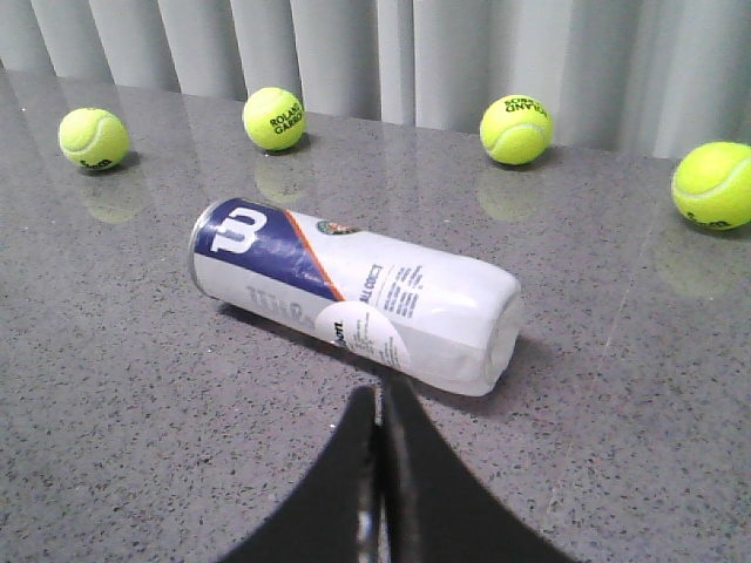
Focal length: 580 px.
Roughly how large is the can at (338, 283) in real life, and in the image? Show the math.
Physical size ≈ 20.9 cm
Opposite edges: (192, 235), (515, 342)
Size in the image = √((515 - 192)² + (342 - 235)²) = 340 px
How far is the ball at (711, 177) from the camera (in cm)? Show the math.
Physical size ≈ 6.6 cm
Opposite edges: (711, 142), (711, 228)
Size in the image = 228 - 142 = 86 px
Distance = focal length · physical size / size in the image = 580 · 6.6 / 86 = 44.5 cm
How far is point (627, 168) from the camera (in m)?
0.569
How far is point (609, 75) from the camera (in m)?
0.591
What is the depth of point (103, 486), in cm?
29.7
